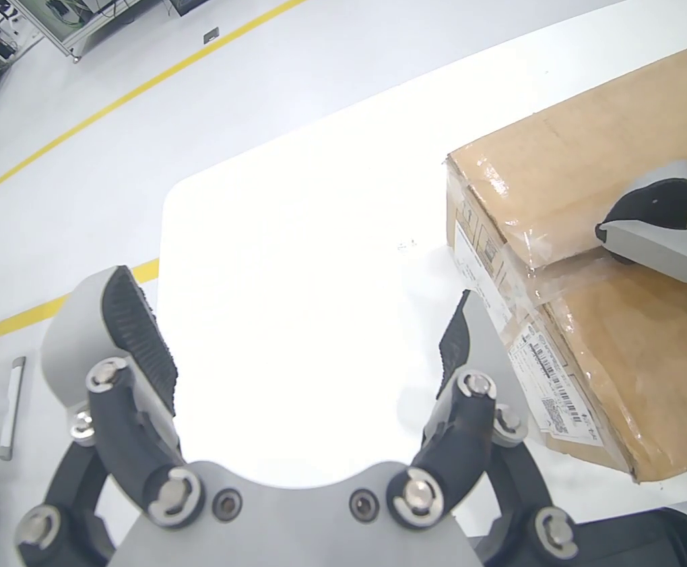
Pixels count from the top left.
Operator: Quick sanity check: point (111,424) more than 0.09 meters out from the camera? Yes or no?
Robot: No.
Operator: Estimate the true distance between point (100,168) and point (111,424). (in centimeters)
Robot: 225.7 centimeters.
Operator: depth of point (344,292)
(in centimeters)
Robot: 42.7 centimeters.
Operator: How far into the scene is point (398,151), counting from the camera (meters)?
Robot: 0.479 meters.
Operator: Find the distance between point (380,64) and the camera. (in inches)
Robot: 54.5 inches.
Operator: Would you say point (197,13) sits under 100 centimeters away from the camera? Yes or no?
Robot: No.
